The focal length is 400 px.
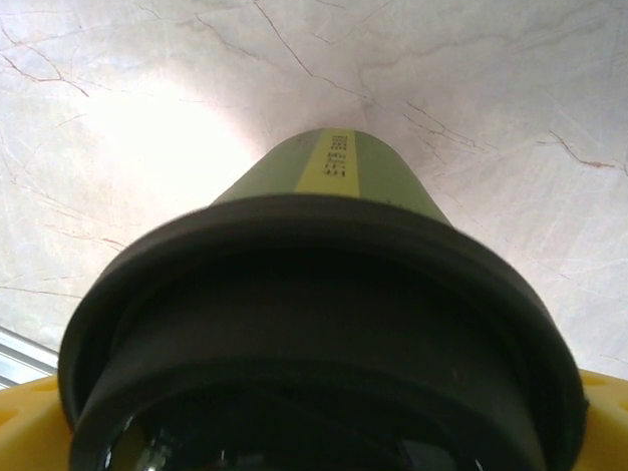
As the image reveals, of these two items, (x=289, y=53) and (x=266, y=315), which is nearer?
(x=266, y=315)

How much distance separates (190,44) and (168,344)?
0.12 m

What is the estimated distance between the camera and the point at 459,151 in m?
0.15

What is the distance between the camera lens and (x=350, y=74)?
5.53 inches

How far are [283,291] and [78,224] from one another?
0.549 feet

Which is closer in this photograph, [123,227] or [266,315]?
[266,315]

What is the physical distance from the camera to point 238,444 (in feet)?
0.17

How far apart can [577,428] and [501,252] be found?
0.11 meters

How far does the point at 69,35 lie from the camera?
0.466 feet

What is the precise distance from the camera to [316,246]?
5.5 centimetres

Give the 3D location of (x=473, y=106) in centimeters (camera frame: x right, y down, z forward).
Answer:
(5.7, -4.7, 14.2)

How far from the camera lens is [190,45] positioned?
0.460 ft

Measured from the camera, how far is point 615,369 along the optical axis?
195 mm

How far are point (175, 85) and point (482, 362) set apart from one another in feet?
0.46

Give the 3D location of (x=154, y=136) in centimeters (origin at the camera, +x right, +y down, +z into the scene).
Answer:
(-6.4, -4.0, 15.8)

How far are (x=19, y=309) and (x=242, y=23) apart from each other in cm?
19.3

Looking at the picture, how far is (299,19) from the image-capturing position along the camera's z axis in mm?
134

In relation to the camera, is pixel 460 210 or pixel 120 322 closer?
pixel 120 322

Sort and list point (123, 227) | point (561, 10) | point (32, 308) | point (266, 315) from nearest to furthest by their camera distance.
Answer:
point (266, 315) < point (561, 10) < point (123, 227) < point (32, 308)

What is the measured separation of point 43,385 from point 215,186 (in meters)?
0.10

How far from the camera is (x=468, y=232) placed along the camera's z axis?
167 mm

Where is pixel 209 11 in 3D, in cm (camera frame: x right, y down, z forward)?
(-3.6, -7.7, 13.4)

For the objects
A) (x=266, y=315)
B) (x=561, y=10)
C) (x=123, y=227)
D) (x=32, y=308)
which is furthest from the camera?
(x=32, y=308)
